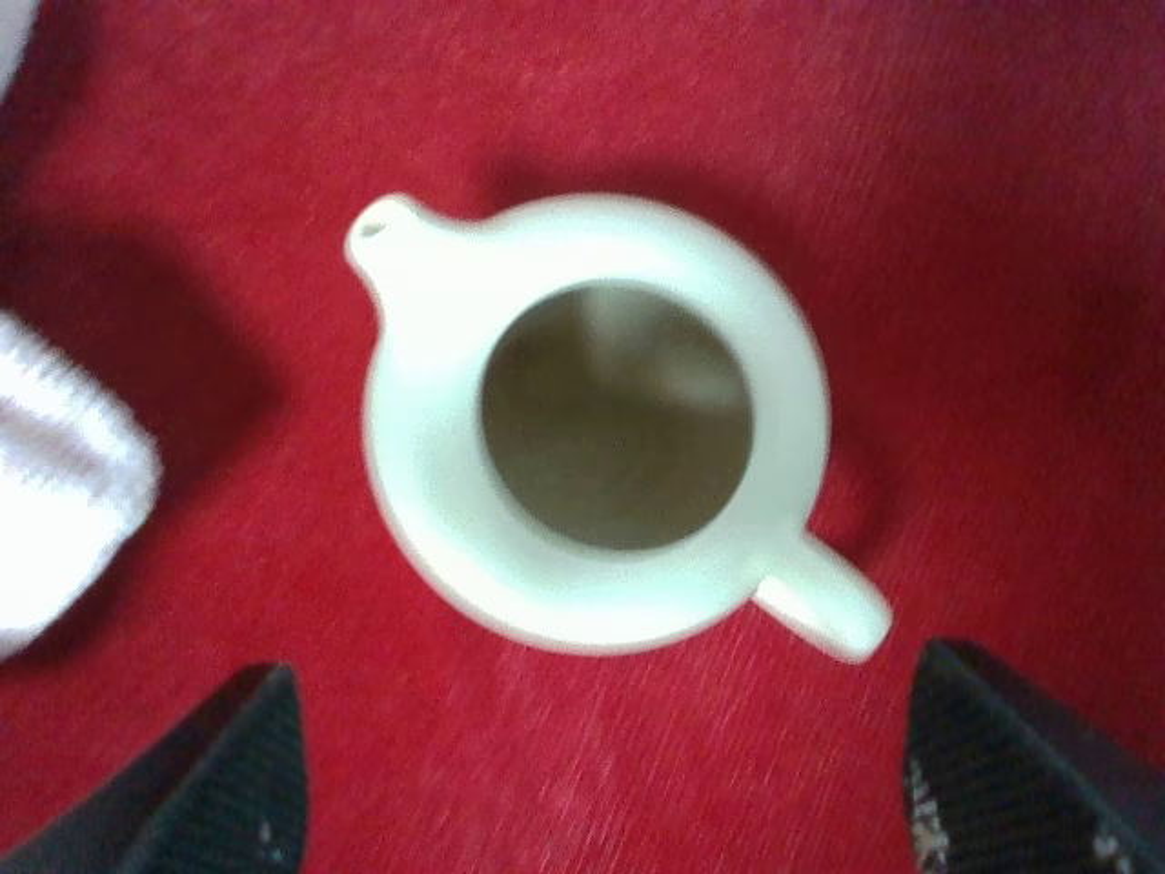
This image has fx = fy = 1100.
How about the pitcher, does it exceed 7 inches across? (Y/N) N.
Compute the depth of the pitcher in camera coordinates. 7.2 inches.
